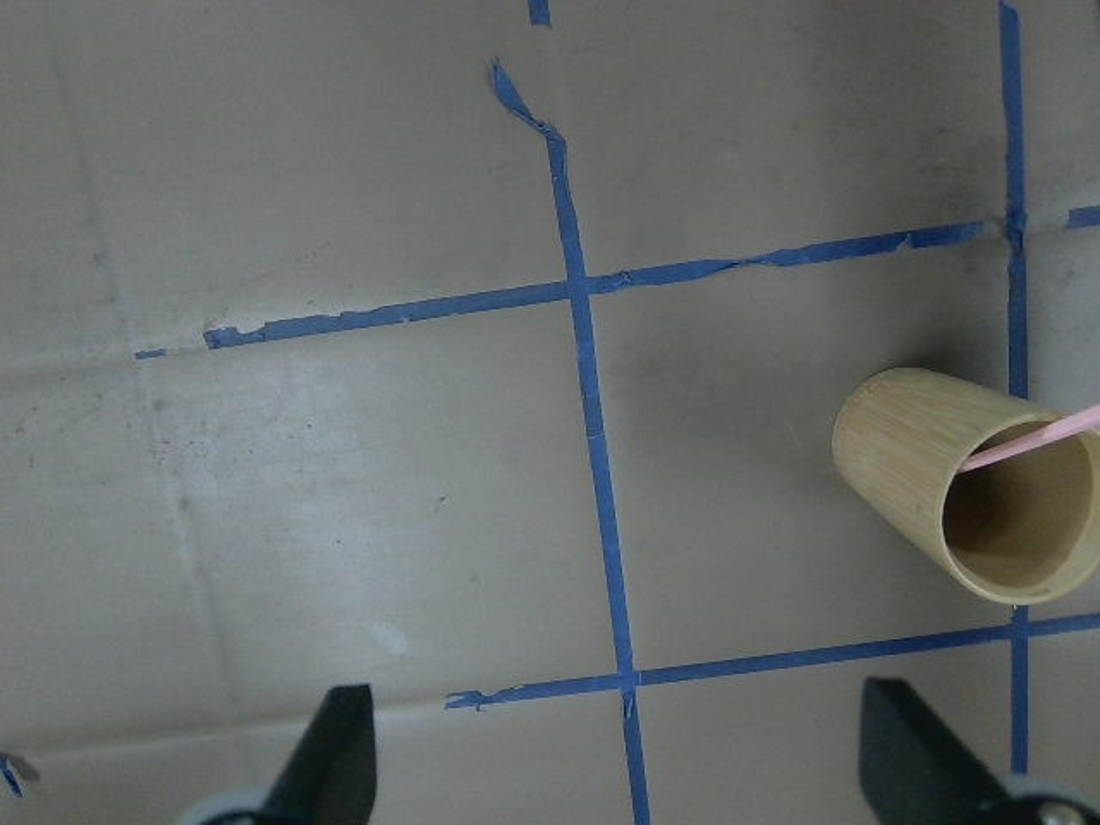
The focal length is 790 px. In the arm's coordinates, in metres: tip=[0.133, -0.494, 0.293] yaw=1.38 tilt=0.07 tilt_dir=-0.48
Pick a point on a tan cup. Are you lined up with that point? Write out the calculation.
Tan cup: at (1009, 525)
Spot straight below the gripper: (585, 434)
Offset right in the image ≈ 0.204 m
Offset up in the image ≈ -0.035 m
Image right, in the arm's axes = (cos(yaw), sin(yaw)) = (cos(1.38), sin(1.38)) = (0.190, 0.982)
Image up, in the arm's axes = (-sin(yaw), cos(yaw)) = (-0.982, 0.190)
Move = offset right × image right + offset up × image up = 0.204 × (0.190, 0.982) + (-0.035) × (-0.982, 0.190) = (0.073, 0.194) m
Target = tip + move = (0.133, -0.494) + (0.073, 0.194) = (0.206, -0.300) m
Length of the move = √(0.073² + 0.194²) = 0.207 m
Lined up (within 0.02 m)? 0.207 ≥ 0.02, so no
